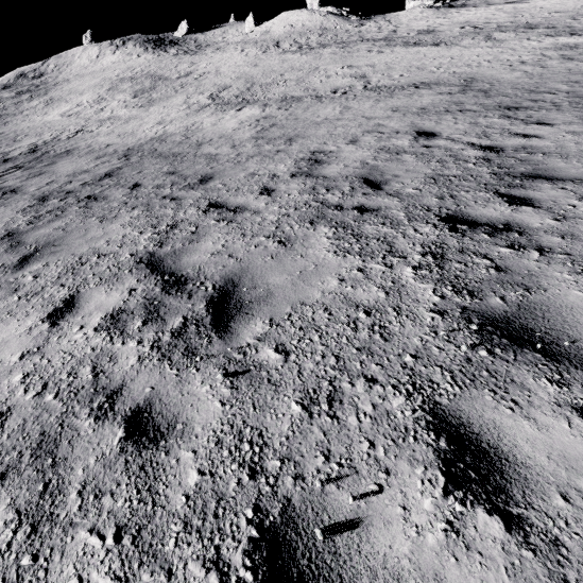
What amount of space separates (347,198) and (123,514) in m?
5.07

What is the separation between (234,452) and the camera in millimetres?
1994

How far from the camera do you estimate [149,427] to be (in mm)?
2243

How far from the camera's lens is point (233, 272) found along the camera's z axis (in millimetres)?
3986

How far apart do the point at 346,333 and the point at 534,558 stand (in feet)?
5.51

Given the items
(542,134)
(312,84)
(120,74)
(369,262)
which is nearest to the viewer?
(369,262)

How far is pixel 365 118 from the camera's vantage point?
1205 centimetres

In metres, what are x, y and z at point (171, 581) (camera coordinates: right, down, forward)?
(-0.54, 1.31, 1.49)

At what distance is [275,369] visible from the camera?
254 cm

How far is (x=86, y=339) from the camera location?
325cm

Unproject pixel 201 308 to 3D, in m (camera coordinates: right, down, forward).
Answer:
(-0.91, 0.18, 3.41)

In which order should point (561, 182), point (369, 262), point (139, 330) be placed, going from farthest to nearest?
point (561, 182) > point (369, 262) > point (139, 330)

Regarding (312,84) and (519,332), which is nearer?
(519,332)

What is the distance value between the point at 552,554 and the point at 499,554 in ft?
0.68

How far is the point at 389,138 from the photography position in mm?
9180

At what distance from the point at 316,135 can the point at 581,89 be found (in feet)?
26.2

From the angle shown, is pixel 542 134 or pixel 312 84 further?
pixel 312 84

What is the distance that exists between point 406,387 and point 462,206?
3.42 meters

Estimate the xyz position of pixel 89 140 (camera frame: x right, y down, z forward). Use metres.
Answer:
(-11.00, -8.19, 18.87)

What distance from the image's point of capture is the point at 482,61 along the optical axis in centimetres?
1793

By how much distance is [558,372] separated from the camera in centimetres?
215

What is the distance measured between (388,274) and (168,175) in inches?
305

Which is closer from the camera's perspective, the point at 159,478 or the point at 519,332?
the point at 159,478
